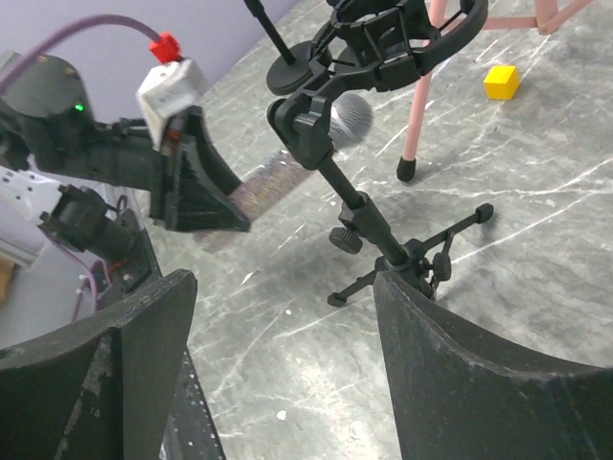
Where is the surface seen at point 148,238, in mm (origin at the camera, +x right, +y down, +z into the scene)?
(-268, 14, 699)

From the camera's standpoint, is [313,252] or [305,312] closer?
[305,312]

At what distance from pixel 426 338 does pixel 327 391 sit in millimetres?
325

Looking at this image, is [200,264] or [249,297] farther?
[200,264]

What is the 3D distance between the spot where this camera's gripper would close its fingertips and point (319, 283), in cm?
31.4

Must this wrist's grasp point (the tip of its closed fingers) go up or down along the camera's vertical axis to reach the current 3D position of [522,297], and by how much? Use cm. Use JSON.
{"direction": "down", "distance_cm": 3.7}

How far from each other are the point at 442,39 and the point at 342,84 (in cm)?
5.1

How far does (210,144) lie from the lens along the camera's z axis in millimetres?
421

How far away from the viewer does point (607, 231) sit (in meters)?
0.333

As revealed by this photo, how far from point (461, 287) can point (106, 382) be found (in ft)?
1.116

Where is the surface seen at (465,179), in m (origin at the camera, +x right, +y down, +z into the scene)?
(0.163, -0.052, 0.428)

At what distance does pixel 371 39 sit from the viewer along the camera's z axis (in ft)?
0.677

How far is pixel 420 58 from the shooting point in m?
0.198

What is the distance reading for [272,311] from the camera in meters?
0.472

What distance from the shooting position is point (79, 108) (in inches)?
12.27

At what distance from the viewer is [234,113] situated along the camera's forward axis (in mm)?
763

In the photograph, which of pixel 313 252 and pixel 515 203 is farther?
pixel 313 252

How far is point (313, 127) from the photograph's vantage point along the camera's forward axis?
19.6 cm

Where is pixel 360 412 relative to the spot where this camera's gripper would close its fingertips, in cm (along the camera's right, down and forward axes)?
(5.6, 14.0, 21.3)

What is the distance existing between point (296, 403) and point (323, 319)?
0.280ft

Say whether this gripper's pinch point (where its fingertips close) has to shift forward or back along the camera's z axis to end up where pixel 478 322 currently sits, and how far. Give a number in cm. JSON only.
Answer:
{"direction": "forward", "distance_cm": 20.1}

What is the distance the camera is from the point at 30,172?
56.7cm

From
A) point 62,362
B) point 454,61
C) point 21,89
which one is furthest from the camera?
point 454,61

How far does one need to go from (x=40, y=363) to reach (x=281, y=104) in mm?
171

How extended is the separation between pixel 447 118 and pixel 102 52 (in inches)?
26.27

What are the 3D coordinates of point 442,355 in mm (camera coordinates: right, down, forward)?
(26, 24, 80)

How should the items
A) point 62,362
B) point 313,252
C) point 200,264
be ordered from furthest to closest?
point 200,264 → point 313,252 → point 62,362
